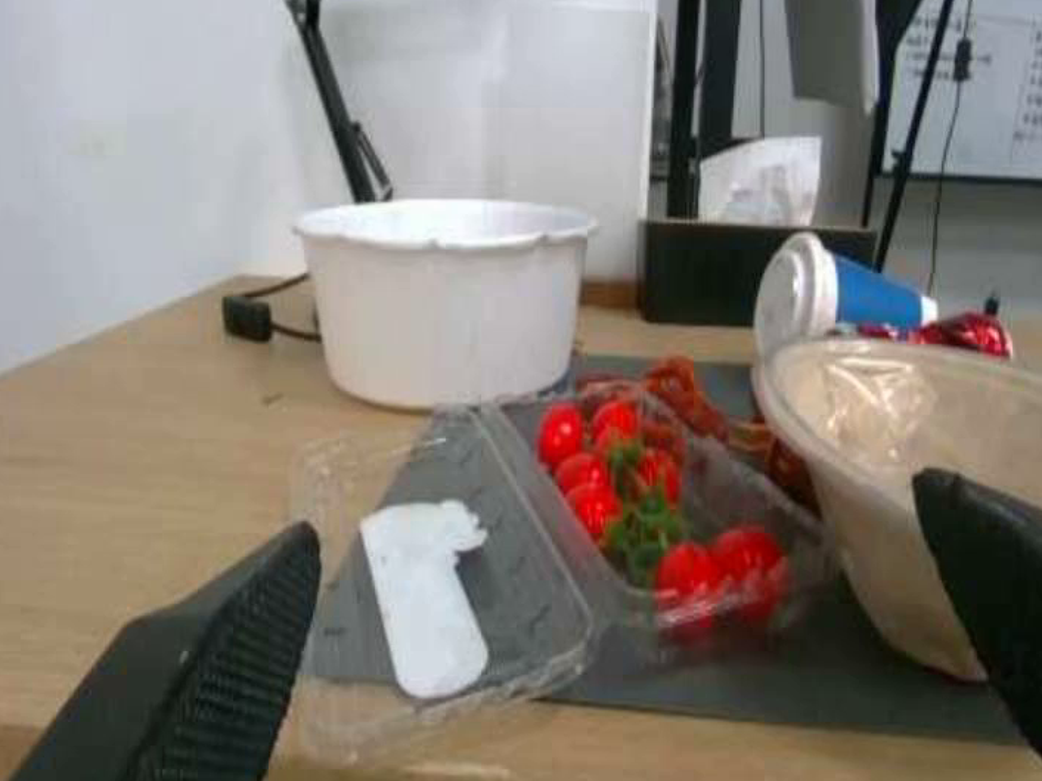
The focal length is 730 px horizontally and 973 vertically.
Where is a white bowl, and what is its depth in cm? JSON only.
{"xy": [446, 297], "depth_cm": 46.5}
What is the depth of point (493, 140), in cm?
81.8
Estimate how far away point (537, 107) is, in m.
0.759
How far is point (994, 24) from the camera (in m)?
2.373
